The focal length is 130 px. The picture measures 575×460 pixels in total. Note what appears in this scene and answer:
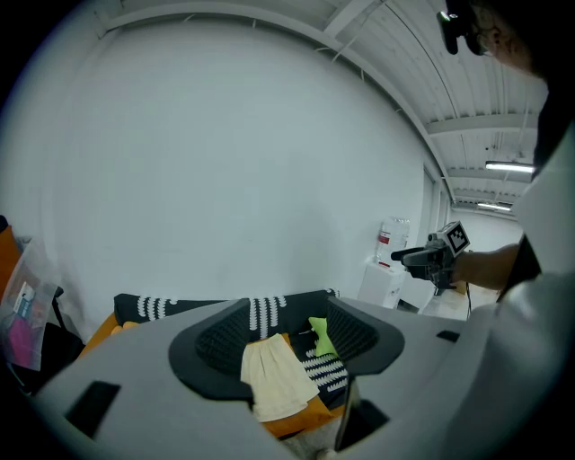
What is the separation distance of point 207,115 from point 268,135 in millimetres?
356

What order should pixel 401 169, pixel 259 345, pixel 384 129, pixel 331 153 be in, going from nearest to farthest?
pixel 259 345, pixel 331 153, pixel 384 129, pixel 401 169

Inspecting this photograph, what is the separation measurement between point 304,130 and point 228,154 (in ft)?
1.614

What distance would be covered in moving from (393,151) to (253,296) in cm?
186.9

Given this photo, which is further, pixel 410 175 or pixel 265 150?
pixel 410 175

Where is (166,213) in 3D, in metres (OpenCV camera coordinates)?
(-0.615, -0.094, 0.542)

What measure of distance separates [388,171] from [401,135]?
71.1 centimetres

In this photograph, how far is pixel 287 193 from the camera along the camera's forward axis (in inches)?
30.15

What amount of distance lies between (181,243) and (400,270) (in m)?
1.628

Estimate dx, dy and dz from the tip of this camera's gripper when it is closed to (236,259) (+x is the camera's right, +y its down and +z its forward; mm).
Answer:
(-297, 96, 601)

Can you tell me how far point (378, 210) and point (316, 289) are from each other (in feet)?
2.912

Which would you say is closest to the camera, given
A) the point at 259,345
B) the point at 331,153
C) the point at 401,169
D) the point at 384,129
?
the point at 259,345

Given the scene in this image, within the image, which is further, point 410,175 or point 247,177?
point 410,175

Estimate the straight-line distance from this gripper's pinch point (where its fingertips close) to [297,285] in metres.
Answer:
0.836

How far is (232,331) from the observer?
6.8 centimetres

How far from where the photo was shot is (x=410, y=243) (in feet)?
4.914

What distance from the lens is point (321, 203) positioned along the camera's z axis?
0.858 m

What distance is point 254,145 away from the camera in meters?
0.655

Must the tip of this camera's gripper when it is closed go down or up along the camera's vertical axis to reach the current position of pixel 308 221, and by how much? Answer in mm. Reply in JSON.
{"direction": "up", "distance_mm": 120}

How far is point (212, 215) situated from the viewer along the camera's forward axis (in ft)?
2.079

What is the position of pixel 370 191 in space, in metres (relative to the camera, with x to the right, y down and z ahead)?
(0.690, -0.343, 1.028)

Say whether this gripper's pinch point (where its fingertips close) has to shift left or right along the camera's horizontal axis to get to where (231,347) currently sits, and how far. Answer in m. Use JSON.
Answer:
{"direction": "left", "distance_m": 0.044}

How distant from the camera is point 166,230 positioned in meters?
0.552

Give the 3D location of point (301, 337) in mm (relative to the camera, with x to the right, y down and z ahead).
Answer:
(81, 706, 774)

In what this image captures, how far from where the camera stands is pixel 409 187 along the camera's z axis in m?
1.318

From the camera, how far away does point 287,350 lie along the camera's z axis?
0.583 meters

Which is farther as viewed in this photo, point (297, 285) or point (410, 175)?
point (410, 175)
